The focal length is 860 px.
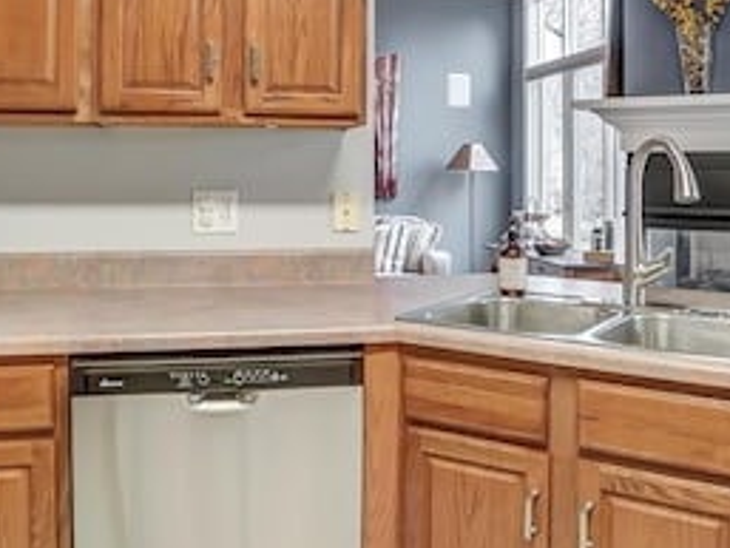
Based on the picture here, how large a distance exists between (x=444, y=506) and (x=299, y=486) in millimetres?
321

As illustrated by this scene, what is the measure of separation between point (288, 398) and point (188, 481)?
10.7 inches

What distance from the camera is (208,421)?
1.91 metres

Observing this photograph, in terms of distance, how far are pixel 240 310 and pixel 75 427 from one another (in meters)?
0.47

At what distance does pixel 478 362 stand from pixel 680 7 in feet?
7.28

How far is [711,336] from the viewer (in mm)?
2116

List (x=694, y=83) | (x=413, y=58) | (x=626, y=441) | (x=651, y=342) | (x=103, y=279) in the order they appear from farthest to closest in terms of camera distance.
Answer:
(x=413, y=58), (x=694, y=83), (x=103, y=279), (x=651, y=342), (x=626, y=441)

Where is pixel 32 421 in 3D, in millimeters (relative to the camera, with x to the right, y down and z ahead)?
(-692, 298, 1850)

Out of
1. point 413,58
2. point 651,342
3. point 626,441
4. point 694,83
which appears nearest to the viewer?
point 626,441

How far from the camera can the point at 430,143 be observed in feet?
21.1

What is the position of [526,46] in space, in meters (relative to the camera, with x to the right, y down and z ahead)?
(1.20, -1.68, 6.15)

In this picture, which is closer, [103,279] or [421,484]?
[421,484]

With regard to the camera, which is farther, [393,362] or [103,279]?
[103,279]

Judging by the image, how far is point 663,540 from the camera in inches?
67.8

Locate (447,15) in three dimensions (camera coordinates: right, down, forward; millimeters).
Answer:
(628, -1975, 6325)

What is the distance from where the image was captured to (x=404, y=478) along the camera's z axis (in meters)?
2.01

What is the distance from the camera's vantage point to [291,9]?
87.1 inches

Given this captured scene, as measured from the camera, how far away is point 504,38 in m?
6.39

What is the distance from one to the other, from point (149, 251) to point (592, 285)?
132cm

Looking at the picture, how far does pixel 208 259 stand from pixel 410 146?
406 cm

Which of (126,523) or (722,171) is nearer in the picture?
(126,523)

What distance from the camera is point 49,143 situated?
2444 millimetres

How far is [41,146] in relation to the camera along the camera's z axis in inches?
96.2
